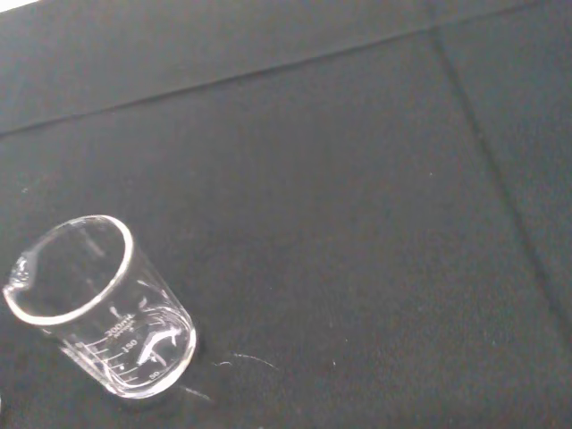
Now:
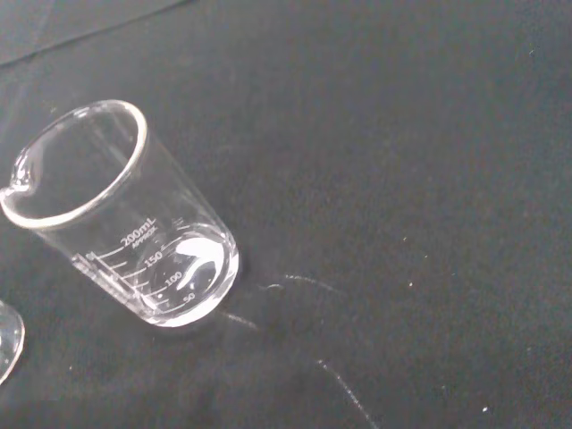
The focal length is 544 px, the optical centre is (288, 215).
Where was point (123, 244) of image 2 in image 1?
[107, 335]
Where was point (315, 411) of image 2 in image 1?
out of view
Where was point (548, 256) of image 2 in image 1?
[435, 343]
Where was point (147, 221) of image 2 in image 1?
[128, 316]
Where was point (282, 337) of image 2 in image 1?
[232, 407]
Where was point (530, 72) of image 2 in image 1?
[427, 191]
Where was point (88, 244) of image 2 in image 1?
[79, 336]
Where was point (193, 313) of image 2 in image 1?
[156, 387]
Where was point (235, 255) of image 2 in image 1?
[193, 335]
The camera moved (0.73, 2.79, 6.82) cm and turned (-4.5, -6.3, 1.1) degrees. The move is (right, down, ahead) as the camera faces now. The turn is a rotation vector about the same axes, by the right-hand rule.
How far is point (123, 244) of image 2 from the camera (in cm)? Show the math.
Match in image 1: (107, 335)
Lens distortion: small
Without the rotation = (107, 335) rotated by (4.5, 6.3, -1.1) degrees = (175, 291)
Shift in x = 175 - 123 = 52 px
Pixels from centre = 175 - 288 = -113 px
Depth = (focal length * move right - pixels from centre * move ahead) / shift = (544 * 0.73 - (-113) * 6.82) / 52 = (397.12 - (-770.66)) / 52 = 1167.78 / 52 = 22.5 cm
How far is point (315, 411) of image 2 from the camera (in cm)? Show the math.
Match in image 1: out of view, so can't triangulate
Estimated depth: about 22.5 cm
